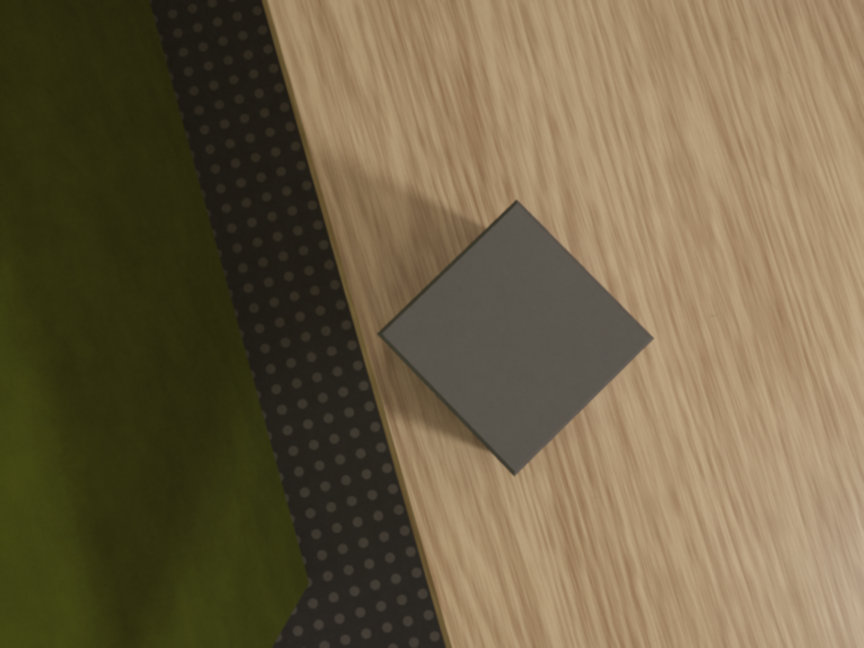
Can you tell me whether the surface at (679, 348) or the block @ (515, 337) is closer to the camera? the block @ (515, 337)
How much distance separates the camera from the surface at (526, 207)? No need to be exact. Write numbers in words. two hundred forty-five millimetres
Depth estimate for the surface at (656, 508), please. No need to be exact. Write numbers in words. two hundred thirty-nine millimetres
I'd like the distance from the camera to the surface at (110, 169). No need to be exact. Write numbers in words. six hundred fifty-six millimetres
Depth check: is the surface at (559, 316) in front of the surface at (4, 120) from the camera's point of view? yes
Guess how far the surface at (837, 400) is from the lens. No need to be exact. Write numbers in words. two hundred forty-one millimetres
